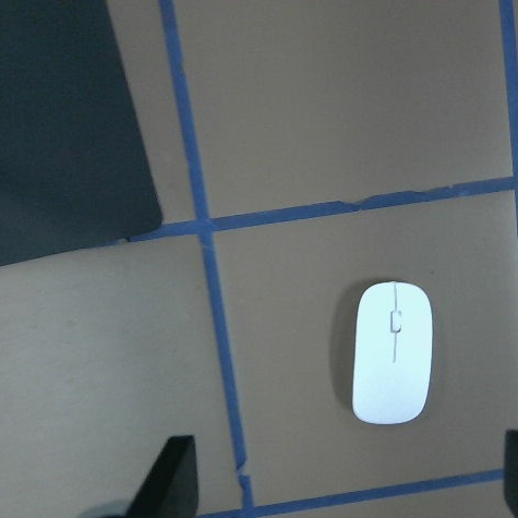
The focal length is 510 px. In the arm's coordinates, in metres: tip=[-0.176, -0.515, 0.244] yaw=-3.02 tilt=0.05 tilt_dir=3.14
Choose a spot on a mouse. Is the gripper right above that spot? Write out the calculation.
Mouse: pixel (393, 316)
Going straight down, the gripper lands at: (311, 302)
Gap right in the image ~ 0.059 m
Gap up in the image ~ -0.009 m
Image right, in the arm's axes = (cos(yaw), sin(yaw)) = (cos(-3.02), sin(-3.02)) = (-0.993, -0.121)
Image up, in the arm's axes = (-sin(yaw), cos(yaw)) = (0.121, -0.993)
Move = gap right * image right + gap up * image up = 0.059 * (-0.993, -0.121) + (-0.009) * (0.121, -0.993) = (-0.060, 0.002) m
Goal = tip + move = (-0.176, -0.515) + (-0.060, 0.002) = (-0.236, -0.513) m
Distance to move = sqrt((-0.060)**2 + 0.002**2) = 0.060 m
Lined up (within 0.02 m)? 0.060 >= 0.02, so no
